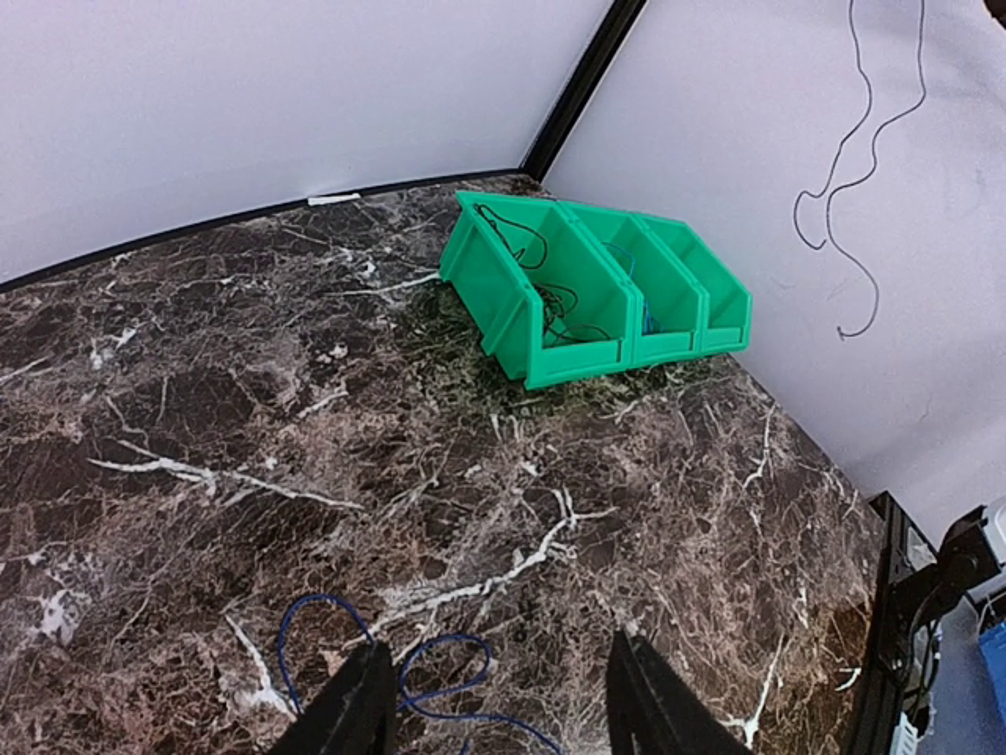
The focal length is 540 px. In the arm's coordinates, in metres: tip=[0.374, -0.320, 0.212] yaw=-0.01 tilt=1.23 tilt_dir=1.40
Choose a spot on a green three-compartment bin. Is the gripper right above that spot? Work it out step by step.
Green three-compartment bin: pixel (574, 291)
Going straight down, the gripper lands at: (339, 743)
Gap right in the image: about 0.148 m
Gap up in the image: about 0.384 m
Image right, in the arm's axes = (cos(yaw), sin(yaw)) = (cos(-0.01), sin(-0.01)) = (1.000, -0.010)
Image up, in the arm's axes = (-sin(yaw), cos(yaw)) = (0.010, 1.000)
Move = gap right * image right + gap up * image up = 0.148 * (1.000, -0.010) + 0.384 * (0.010, 1.000) = (0.152, 0.383) m
New position = tip + move = (0.374, -0.320) + (0.152, 0.383) = (0.526, 0.063) m
Distance to move = sqrt(0.152^2 + 0.383^2) = 0.412 m
Lined up (within 0.02 m)? 0.412 >= 0.02, so no
